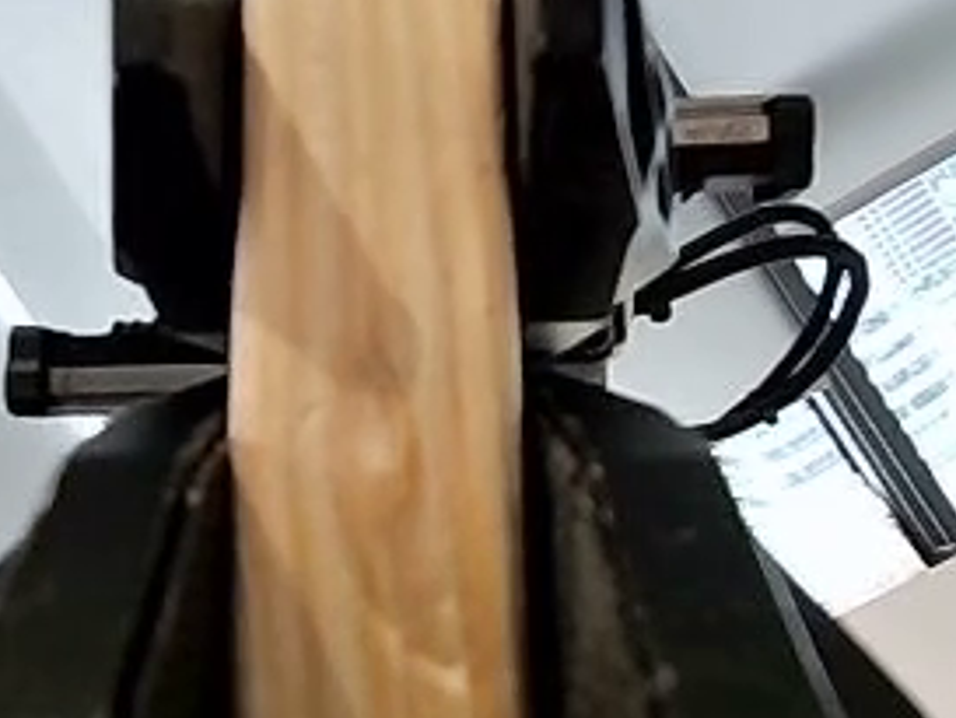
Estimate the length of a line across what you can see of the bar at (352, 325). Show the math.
True span ≈ 2.2 cm
Opposite edges: (232, 325), (516, 325)
Span in the image = 516 − 232 = 284 px
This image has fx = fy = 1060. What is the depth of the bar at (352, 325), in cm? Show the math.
Distance from the camera = focal length × true span / span in the image = 1060 × 2.2 / 284 = 8.2 cm
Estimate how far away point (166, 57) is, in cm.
8.2
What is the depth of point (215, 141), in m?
0.084
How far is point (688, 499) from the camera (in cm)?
6.8
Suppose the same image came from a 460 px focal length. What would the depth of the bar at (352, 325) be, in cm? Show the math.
Distance from the camera = focal length × true span / span in the image = 460 × 2.2 / 284 = 3.6 cm
